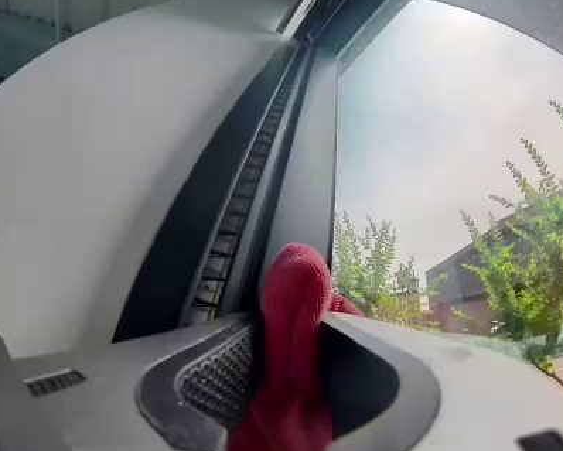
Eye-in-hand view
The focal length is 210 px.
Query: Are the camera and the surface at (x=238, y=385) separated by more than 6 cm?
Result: Yes
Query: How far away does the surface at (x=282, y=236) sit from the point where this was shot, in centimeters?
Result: 14.5 cm
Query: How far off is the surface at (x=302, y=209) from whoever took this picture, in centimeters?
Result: 16.4 cm
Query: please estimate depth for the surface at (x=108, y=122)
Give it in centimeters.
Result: 15.1 cm
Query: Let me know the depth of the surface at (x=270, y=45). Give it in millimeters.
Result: 355 mm
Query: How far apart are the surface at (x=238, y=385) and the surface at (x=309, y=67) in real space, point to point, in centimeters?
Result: 38.2 cm
